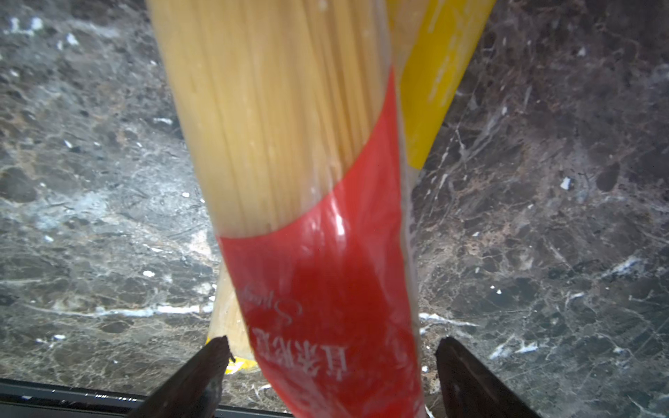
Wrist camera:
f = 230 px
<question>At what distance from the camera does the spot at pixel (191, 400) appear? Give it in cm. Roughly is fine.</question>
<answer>7 cm</answer>
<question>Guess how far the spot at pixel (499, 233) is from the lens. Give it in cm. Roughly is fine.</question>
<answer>15 cm</answer>
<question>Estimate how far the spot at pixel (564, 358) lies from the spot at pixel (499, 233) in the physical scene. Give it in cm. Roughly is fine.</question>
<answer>16 cm</answer>
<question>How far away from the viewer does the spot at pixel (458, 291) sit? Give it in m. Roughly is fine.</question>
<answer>0.17 m</answer>
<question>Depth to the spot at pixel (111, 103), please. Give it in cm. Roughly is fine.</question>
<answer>11 cm</answer>
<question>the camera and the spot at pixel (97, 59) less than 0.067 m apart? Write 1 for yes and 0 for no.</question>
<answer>0</answer>
